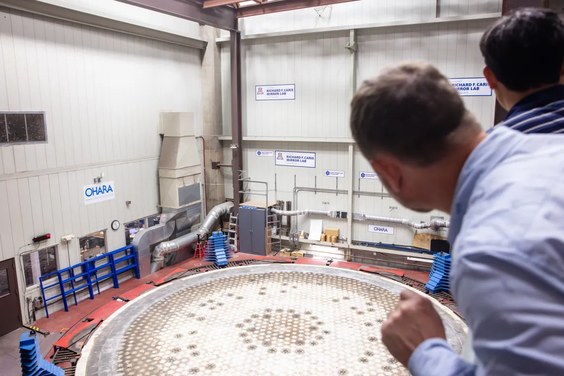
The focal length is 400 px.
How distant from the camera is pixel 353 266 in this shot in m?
10.2

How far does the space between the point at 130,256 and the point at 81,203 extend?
6.17 feet

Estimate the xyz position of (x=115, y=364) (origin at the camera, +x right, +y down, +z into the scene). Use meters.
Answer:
(-2.51, 2.65, 6.05)

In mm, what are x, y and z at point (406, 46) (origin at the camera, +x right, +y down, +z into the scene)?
(3284, -3726, 10570)

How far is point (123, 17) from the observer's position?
382 inches

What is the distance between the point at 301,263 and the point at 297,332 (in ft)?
11.7

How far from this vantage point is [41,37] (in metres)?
8.23

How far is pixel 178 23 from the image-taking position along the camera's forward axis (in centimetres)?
1164

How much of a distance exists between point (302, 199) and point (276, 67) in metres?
4.08

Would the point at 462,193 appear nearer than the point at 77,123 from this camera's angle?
Yes

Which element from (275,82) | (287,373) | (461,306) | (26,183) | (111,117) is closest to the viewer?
(461,306)

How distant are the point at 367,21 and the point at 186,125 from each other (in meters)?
5.67

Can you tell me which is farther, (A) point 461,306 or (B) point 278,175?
(B) point 278,175

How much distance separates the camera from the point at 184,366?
5.91m

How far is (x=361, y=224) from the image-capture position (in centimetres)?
1166

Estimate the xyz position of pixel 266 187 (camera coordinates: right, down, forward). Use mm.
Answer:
(-485, -8, 12523)

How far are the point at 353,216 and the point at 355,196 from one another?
58 centimetres

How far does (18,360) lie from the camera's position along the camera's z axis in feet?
22.7

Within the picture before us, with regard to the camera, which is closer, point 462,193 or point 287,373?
point 462,193

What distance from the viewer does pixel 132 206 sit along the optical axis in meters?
10.6

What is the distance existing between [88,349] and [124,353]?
669mm

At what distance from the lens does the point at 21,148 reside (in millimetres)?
7930

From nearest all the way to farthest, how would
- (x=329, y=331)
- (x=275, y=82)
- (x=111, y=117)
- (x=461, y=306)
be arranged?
(x=461, y=306)
(x=329, y=331)
(x=111, y=117)
(x=275, y=82)
